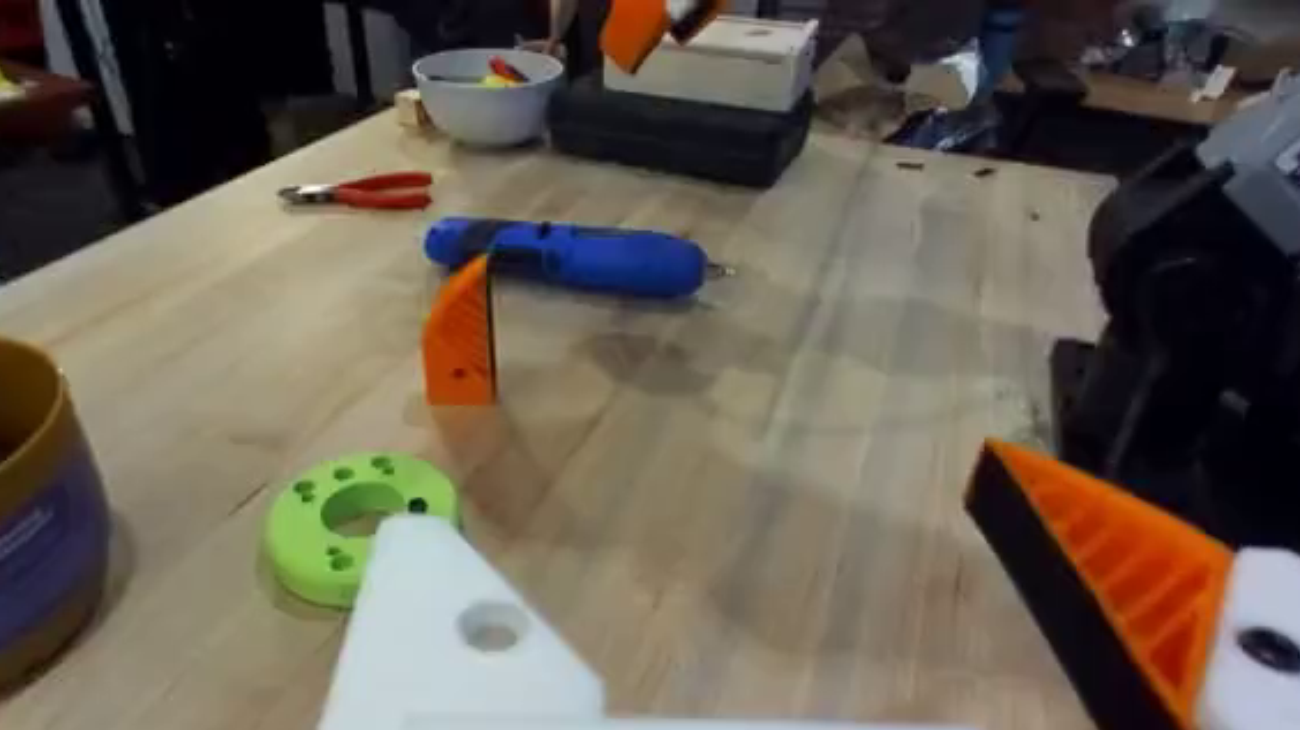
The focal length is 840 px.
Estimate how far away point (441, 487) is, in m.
0.402
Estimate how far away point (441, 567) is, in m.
0.151
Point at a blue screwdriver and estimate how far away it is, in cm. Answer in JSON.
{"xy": [614, 261], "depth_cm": 58.4}
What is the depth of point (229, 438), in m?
0.464
